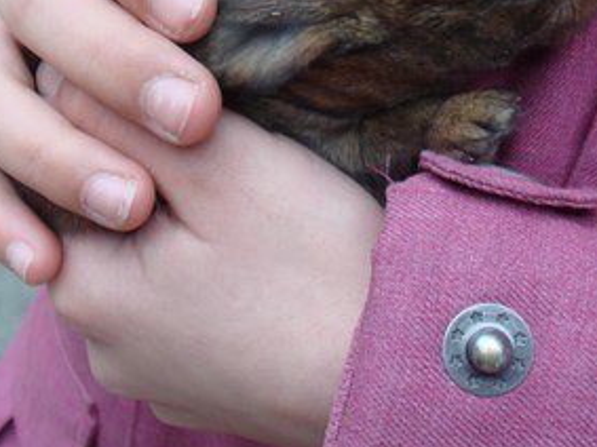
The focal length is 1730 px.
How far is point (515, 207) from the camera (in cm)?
28.5
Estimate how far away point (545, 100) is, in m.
0.32
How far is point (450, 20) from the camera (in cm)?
31.6
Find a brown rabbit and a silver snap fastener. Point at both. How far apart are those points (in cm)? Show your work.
Brown rabbit: pixel (393, 3), depth ≈ 31.6 cm
Silver snap fastener: pixel (488, 351), depth ≈ 27.1 cm
Gap in the image plane ≈ 5.9 cm
Depth gap = 31.6 - 27.1 = 4.5 cm
Distance = sqrt(gap in the image plane^2 + depth gap^2) = sqrt(5.9^2 + 4.5^2) = 7.4 cm
